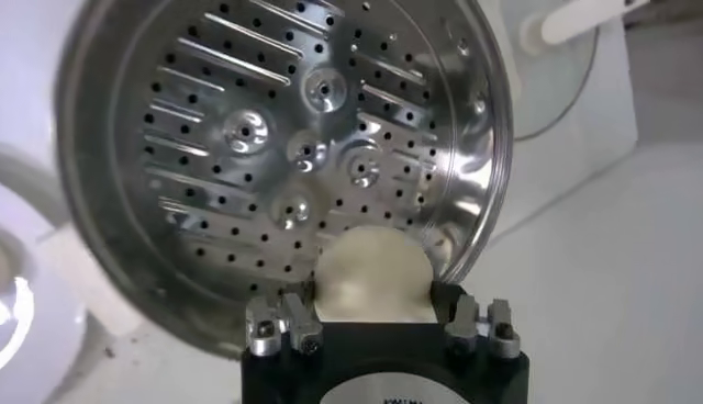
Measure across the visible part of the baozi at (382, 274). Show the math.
Actual span ≈ 7.6 cm
Edges: (314, 274), (433, 274)
Span in the image = 433 − 314 = 119 px
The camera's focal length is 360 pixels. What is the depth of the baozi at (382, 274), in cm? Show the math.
Depth = focal length × actual span ÷ span in the image = 360 × 7.6 ÷ 119 = 23.0 cm
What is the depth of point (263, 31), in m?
0.272
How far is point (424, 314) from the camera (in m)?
0.223
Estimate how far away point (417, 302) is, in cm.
22.1
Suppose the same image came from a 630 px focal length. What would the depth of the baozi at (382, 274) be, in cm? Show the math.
Depth = focal length × actual span ÷ span in the image = 630 × 7.6 ÷ 119 = 40.2 cm
